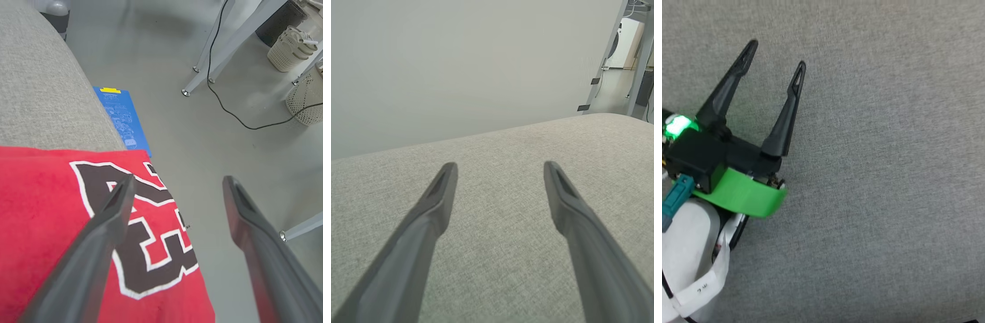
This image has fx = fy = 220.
Which of these is closer to the viewer: point (44,77) or point (17,122)?
Point (17,122) sits closer.
Please compute the straight-line distance between point (17,122) and point (102,231).
They're about 14.7 cm apart.
Depth estimate for point (279,251), please.
6.7 cm or so.
How far does the camera sit from point (110,223)?
8.0 cm.
More than 9 cm between the camera and point (18,47)? (yes/no)
Yes
From where this photo was taken, how far away is point (102,231)?
Roughly 7.6 cm from the viewpoint.
How far from the camera would you say point (25,102) is?
Close to 18.8 cm.
